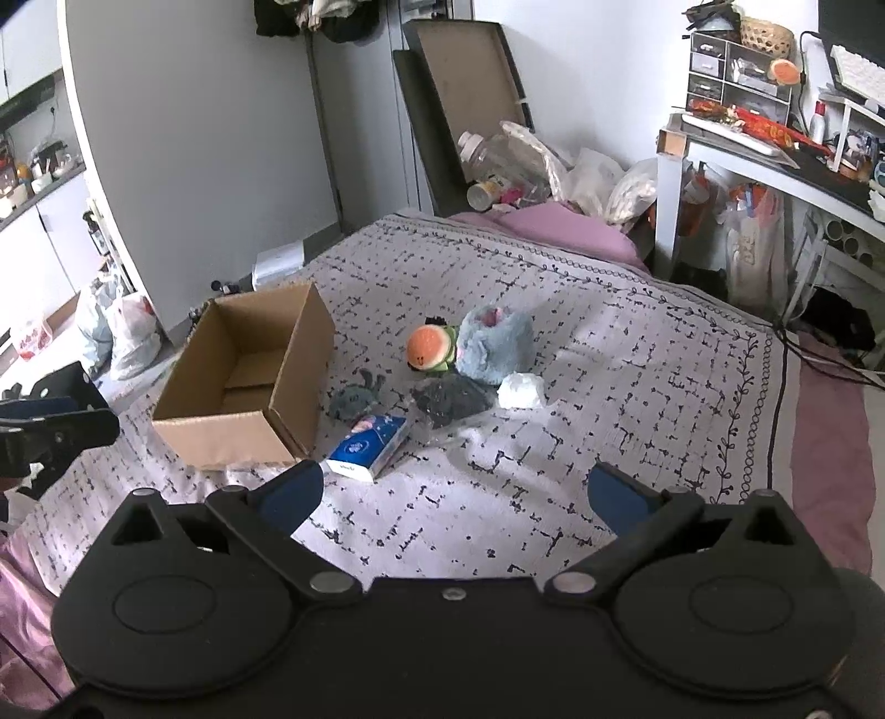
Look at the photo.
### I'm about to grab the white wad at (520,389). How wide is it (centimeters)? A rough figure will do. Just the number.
5

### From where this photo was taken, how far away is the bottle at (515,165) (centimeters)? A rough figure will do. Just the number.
82

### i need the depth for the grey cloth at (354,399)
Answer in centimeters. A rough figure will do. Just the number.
43

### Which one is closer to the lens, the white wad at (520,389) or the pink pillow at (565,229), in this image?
white wad

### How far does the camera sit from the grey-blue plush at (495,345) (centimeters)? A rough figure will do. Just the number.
42

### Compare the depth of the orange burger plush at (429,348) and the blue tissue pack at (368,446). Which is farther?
orange burger plush

